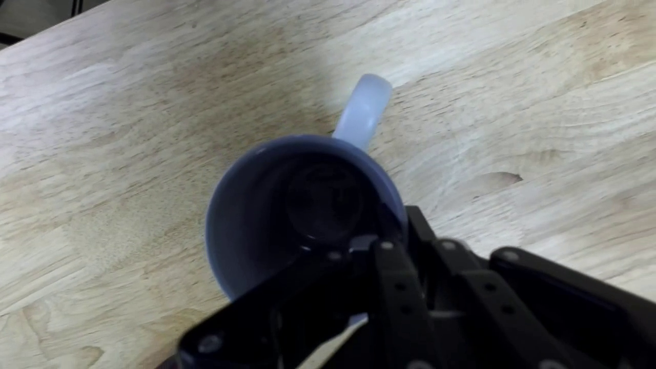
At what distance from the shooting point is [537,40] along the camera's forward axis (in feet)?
0.897

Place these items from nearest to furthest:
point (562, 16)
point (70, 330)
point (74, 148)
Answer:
1. point (562, 16)
2. point (74, 148)
3. point (70, 330)

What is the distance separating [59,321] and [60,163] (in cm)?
13.3

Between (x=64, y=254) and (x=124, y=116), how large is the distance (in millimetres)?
125

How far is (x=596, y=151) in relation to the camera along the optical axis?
0.285m

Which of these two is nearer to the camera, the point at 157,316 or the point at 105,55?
the point at 105,55

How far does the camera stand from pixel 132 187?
0.974 feet

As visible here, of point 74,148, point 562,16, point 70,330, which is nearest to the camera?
point 562,16

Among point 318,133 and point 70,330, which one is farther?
point 70,330

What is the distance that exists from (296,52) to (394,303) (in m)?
0.230

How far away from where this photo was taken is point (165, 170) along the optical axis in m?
0.294

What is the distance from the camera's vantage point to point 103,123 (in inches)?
11.42

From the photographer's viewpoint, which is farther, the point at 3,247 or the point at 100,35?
the point at 3,247

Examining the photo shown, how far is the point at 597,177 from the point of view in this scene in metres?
0.287

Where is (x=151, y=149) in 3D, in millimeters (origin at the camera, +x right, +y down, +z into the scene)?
(-139, -29, 292)

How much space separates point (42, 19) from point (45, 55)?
87.5 centimetres

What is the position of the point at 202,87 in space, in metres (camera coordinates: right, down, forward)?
(-0.097, -0.075, 0.284)

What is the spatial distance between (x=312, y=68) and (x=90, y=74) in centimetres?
16.9

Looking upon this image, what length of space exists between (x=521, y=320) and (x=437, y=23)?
243 millimetres

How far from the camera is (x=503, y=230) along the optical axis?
0.969 ft

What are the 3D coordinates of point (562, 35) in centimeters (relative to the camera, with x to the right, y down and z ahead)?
(16.8, -11.0, 27.3)

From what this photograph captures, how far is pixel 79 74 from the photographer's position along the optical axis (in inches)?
11.22

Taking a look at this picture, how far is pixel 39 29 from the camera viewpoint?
0.936 meters
